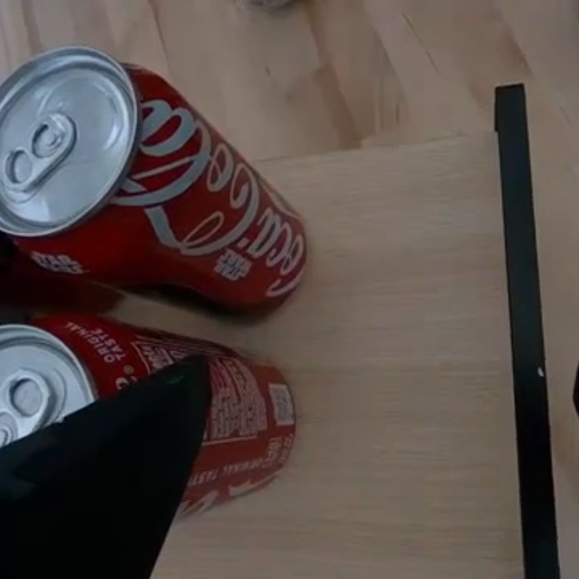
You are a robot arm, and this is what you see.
Question: If this photo were rotated 90 degrees counterclockwise, would the red Coca-Cola can at <113, 184> be below or above the silver can at <10, 383>?
[A] below
[B] above
Answer: [B]

Question: In top-left-origin pixel coordinates, would checking whether the y of the red Coca-Cola can at <113, 184> is below the y of the silver can at <10, 383> numerically return true?
[A] no
[B] yes
Answer: [B]

Question: If you average the pixel positions of the silver can at <10, 383> and the red Coca-Cola can at <113, 184>, is the result to the left or right of the silver can at <10, 383>?
[A] left
[B] right
Answer: [B]

